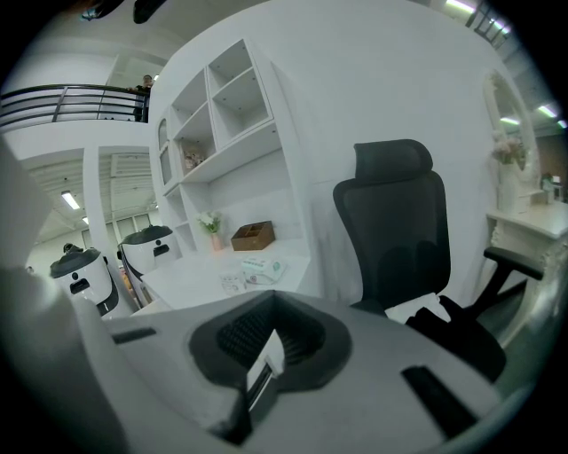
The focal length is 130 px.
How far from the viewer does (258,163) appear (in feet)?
2.332

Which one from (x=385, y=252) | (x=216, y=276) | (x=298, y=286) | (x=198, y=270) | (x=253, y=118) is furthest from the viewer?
(x=253, y=118)

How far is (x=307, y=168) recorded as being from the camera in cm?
62.3

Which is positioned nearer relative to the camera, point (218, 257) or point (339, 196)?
point (339, 196)

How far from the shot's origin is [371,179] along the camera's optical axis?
1.374 feet

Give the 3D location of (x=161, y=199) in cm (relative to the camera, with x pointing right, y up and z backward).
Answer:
(-146.4, 32.8, -131.5)

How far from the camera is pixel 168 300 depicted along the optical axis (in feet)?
1.142

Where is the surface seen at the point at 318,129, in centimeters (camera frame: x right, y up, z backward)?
(17.9, 47.0, -55.0)

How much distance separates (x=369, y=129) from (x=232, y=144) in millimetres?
606

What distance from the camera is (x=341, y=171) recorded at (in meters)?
0.566

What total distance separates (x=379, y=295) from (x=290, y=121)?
830 mm

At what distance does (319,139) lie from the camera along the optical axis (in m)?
0.563

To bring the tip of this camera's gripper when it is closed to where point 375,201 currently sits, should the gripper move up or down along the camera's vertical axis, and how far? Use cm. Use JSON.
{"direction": "up", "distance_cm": 14.5}

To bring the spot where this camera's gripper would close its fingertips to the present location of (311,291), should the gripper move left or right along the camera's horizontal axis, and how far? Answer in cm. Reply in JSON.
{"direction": "right", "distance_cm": 11.5}

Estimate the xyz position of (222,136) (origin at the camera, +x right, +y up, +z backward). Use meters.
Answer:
(-0.270, 0.414, -0.523)

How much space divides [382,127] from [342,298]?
927 millimetres

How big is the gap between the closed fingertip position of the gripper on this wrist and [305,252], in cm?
42.9

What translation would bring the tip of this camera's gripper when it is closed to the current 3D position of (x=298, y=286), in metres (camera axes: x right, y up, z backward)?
(0.053, -0.104, -0.224)

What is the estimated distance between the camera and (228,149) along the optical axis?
50.2cm

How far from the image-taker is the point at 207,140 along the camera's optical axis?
0.799 metres

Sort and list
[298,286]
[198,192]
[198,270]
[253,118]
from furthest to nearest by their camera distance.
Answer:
[198,192], [253,118], [198,270], [298,286]

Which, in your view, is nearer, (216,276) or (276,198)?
(216,276)

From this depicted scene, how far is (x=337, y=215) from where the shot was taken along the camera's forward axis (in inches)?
24.54

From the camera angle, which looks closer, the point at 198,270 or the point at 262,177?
the point at 198,270

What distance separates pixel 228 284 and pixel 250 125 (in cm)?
80.1

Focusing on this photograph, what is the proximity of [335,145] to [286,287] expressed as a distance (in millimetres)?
624

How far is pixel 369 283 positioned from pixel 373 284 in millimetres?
15
